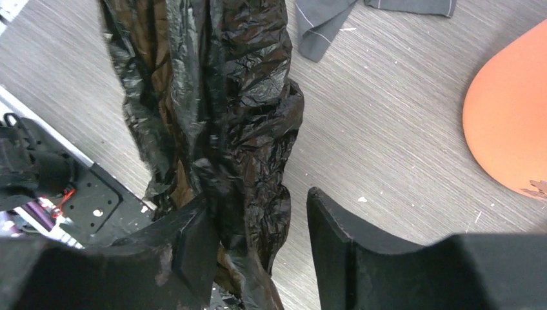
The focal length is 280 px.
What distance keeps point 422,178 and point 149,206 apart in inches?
14.97

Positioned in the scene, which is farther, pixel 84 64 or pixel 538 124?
pixel 84 64

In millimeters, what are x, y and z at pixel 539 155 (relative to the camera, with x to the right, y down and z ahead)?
(255, -2, 261)

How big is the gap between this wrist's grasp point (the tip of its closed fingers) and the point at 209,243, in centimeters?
4.6

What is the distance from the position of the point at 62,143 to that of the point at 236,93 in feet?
1.346

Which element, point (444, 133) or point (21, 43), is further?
point (21, 43)

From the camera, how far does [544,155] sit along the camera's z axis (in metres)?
0.257

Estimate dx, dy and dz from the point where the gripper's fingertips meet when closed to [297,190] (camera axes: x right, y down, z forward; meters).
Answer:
(0.041, 0.027, 0.235)

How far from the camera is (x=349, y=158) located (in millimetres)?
384

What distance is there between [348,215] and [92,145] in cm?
42.6

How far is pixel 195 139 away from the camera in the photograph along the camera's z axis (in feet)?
0.336

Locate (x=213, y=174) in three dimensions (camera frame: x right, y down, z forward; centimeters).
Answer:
(-2.2, 0.6, 10.9)

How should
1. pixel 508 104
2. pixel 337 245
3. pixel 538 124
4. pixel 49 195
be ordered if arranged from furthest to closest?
pixel 49 195
pixel 508 104
pixel 538 124
pixel 337 245

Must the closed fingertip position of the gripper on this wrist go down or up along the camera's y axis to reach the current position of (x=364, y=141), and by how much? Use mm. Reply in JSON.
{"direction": "up", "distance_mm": 42}

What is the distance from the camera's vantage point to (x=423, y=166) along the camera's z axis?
37.7cm

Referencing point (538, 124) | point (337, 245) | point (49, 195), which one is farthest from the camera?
point (49, 195)

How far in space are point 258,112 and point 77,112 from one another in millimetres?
400

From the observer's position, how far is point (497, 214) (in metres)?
0.367

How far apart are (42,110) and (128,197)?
19.3 cm

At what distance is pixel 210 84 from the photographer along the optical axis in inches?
3.81

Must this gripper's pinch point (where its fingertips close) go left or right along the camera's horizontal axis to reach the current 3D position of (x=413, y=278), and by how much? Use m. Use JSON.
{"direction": "right", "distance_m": 0.027}

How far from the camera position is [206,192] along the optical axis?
113 millimetres

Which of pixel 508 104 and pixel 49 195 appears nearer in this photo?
pixel 508 104

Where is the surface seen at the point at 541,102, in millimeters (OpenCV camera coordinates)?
(239, -49, 243)

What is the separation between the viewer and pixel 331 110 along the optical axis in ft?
1.281

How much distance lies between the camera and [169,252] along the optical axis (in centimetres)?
7.0

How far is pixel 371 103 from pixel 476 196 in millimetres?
187
